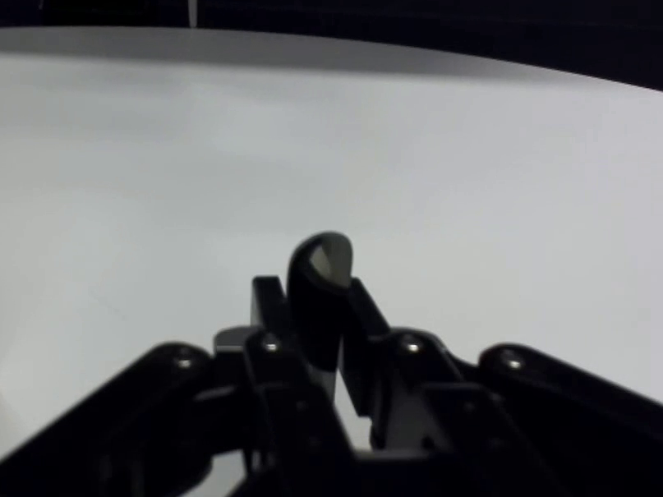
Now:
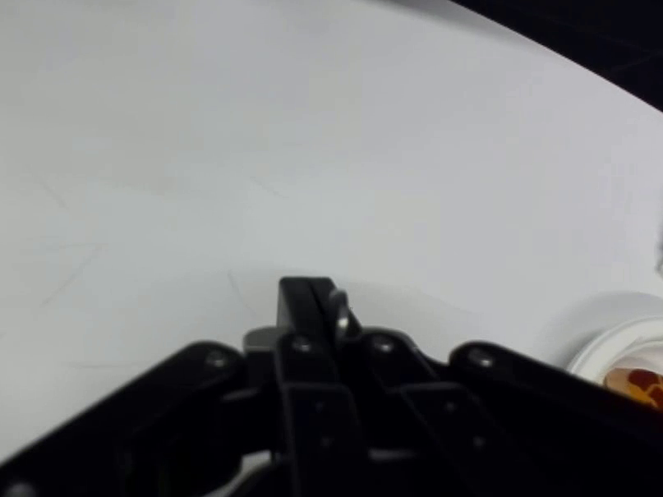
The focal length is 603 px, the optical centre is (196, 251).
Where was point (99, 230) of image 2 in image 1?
[160, 337]
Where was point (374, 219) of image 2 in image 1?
[440, 287]
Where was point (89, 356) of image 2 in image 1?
hidden
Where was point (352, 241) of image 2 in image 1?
[420, 314]
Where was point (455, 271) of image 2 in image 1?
[546, 330]
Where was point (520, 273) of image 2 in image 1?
[630, 323]
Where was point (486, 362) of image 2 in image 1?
on the gripper
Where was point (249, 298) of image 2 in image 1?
hidden
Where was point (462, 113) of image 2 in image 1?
[524, 163]
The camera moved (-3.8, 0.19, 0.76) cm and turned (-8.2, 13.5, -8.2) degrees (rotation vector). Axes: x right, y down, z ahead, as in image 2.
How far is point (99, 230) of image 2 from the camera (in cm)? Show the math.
Match in image 1: (160, 337)
Lens distortion: small
With the camera's turn undone = (160, 337) rotated by (8.2, -13.5, 8.2) degrees = (8, 235)
Shift in x = 8 - 99 = -91 px
Pixels from centre = 8 - 196 = -188 px
Depth = (focal length × move right - pixels from centre × move ahead) / shift = (603 × (-3.8) - (-188) × 0.76) / (-91) = (-2291.4 - (-142.88)) / (-91) = -2148.52 / (-91) = 23.6 cm
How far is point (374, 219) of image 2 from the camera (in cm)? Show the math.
Match in image 1: (440, 287)
Lens distortion: small
With the camera's turn undone = (440, 287) rotated by (8.2, -13.5, 8.2) degrees = (285, 223)
Shift in x = 285 - 374 = -89 px
Pixels from centre = 285 - 196 = 89 px
Depth = (focal length × move right - pixels from centre × move ahead) / shift = (603 × (-3.8) - 89 × 0.76) / (-89) = (-2291.4 - 67.64) / (-89) = -2359.04 / (-89) = 26.5 cm
